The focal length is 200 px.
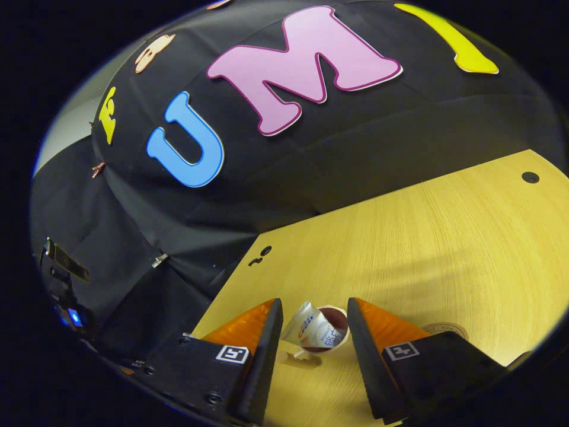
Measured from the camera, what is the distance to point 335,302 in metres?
0.307

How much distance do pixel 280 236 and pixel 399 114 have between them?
1.948ft

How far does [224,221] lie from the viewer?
2.421 feet

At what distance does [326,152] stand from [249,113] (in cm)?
21.6

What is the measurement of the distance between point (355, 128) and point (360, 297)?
1.275ft

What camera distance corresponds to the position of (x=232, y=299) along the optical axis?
0.552m

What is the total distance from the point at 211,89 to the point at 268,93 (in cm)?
15.4

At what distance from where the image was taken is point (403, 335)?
0.068 meters

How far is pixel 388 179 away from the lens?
44.5cm

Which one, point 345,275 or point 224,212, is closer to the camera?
point 345,275

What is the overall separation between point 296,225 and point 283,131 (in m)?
0.410

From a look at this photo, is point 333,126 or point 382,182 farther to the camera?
point 382,182

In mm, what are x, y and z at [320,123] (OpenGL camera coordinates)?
(74, 227, -374)

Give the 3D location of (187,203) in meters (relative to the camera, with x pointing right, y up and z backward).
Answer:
(-0.387, 0.049, -0.692)

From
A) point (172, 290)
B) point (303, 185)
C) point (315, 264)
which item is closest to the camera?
point (315, 264)

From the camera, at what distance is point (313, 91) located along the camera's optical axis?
31.7 cm

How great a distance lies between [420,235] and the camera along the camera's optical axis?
29.6 cm

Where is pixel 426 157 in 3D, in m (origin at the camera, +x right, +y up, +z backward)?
(0.340, 0.161, -0.353)

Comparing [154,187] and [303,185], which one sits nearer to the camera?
[303,185]

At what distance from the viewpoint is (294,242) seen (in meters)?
0.604

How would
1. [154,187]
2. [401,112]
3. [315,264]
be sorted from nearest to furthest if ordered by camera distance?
[401,112]
[315,264]
[154,187]

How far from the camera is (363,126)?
353 mm

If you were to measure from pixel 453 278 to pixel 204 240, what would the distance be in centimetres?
87.7
